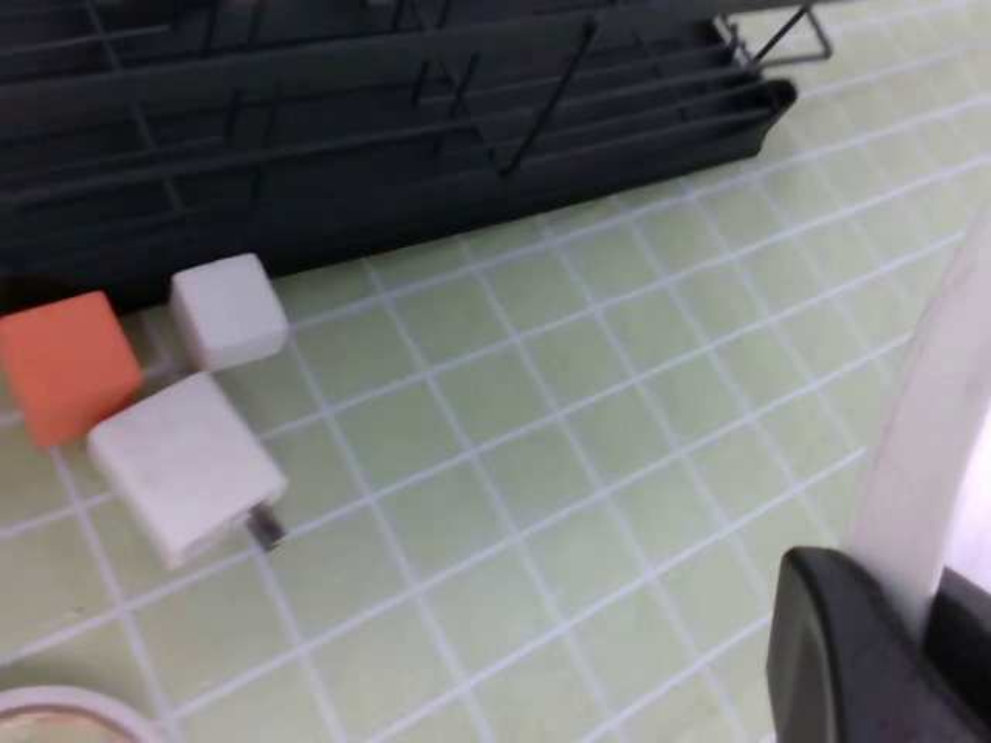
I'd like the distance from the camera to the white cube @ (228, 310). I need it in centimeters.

approximately 35.1 centimeters

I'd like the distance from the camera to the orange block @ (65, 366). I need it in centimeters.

approximately 31.3 centimeters

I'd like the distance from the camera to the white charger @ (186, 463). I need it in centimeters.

approximately 32.0 centimeters

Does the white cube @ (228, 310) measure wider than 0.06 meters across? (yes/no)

no

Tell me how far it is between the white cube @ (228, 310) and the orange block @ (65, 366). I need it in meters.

approximately 0.062 meters

